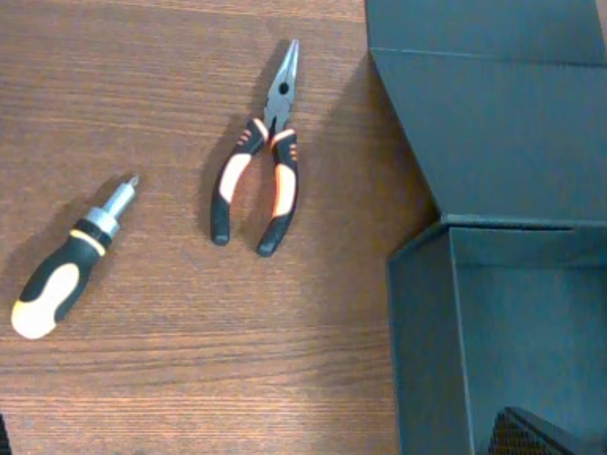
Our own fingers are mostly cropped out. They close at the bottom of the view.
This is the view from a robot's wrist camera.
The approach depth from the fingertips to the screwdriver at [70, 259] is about 19.5 cm.
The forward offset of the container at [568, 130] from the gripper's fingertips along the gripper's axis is 27.7 cm.
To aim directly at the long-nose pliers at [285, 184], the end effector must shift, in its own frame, down.
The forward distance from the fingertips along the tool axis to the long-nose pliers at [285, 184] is 25.2 cm.
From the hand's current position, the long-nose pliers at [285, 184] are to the right.
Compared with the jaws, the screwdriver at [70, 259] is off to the left.
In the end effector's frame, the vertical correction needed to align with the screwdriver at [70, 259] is 6.0 cm down.
